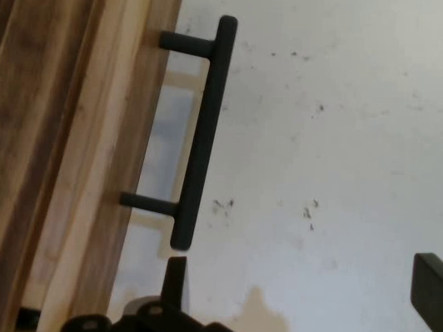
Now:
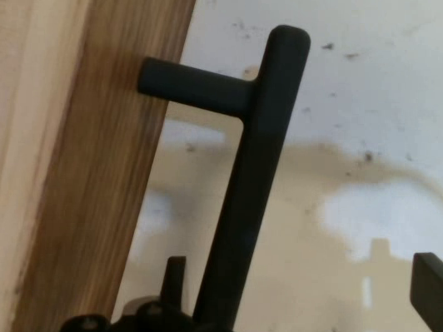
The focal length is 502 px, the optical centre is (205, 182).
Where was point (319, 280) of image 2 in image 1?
[302, 174]
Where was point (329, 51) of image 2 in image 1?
[294, 56]
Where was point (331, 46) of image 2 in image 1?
[295, 53]
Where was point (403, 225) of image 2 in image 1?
[344, 141]
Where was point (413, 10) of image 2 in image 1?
[336, 36]
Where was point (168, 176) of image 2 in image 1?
hidden
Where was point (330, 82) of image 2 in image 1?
[298, 72]
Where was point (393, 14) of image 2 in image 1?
[327, 38]
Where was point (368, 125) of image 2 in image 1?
[320, 92]
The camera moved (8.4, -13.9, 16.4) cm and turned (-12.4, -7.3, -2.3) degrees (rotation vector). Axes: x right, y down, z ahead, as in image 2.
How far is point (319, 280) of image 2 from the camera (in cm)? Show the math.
In image 1: (302, 174)
Lens distortion: small
With the camera's turn undone = (302, 174) rotated by (12.4, 7.3, 2.3) degrees = (377, 66)
Disparity in y = 66 − 280 = -214 px
Pixels from centre = 66 − 182 = -116 px
Depth = (focal length × move down − pixels from centre × move ahead) ÷ disparity = (502 × (-13.9) − (-116) × 16.4) ÷ (-214) = (-6977.8 − (-1902.4)) ÷ (-214) = -5075.4 ÷ (-214) = 23.7 cm
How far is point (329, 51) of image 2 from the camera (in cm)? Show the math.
In image 1: (294, 56)
Lens distortion: small
With the camera's turn undone = (294, 56) rotated by (12.4, 7.3, 2.3) degrees = (381, -69)
Disparity in y = -69 − 51 = -120 px
Pixels from centre = -69 − 182 = -251 px
Depth = (focal length × move down − pixels from centre × move ahead) ÷ disparity = (502 × (-13.9) − (-251) × 16.4) ÷ (-120) = (-6977.8 − (-4116.4)) ÷ (-120) = -2861.4 ÷ (-120) = 23.8 cm
